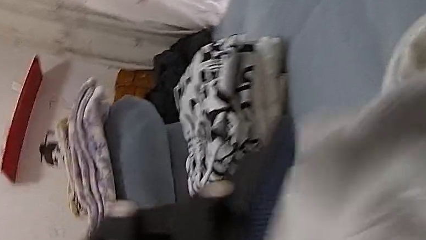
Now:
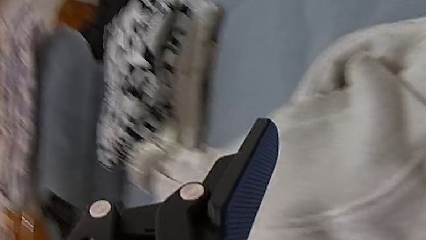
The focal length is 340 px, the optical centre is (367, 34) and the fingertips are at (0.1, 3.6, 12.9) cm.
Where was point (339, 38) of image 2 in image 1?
[410, 26]
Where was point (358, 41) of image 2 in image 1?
out of view
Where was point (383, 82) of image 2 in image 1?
out of view
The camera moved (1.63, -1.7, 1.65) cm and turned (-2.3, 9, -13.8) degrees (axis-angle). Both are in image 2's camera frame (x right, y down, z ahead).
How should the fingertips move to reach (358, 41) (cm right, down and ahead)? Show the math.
Match in image 1: out of view, so can't triangulate
Estimated depth ≈ 21.9 cm
Right of the camera = (x − centre x) × depth / focal length = (358 − 367) × 21.9 / 340 = -0.6 cm
Down from the camera = (y − centre y) × depth / focal length = (41 − 34) × 21.9 / 340 = 0.5 cm
Offset = (right, down, depth) − fingertips = (-0.6, 0.5, 21.9) − (0.1, 3.6, 12.9) = (-0.7, -3.1, 9.0) cm
If I closed now, would that point be between the fingertips? no
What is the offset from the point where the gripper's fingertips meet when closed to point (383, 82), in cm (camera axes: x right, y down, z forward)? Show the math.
Match in image 1: out of view, so can't triangulate
Estimated depth ≈ 19.9 cm
Right of the camera = (x − centre x) × depth / focal length = (383 − 367) × 19.9 / 340 = 0.9 cm
Down from the camera = (y − centre y) × depth / focal length = (82 − 34) × 19.9 / 340 = 2.8 cm
Offset = (right, down, depth) − fingertips = (0.9, 2.8, 19.9) − (0.1, 3.6, 12.9) = (0.8, -0.8, 7.0) cm
If I closed now, would that point be between the fingertips? no
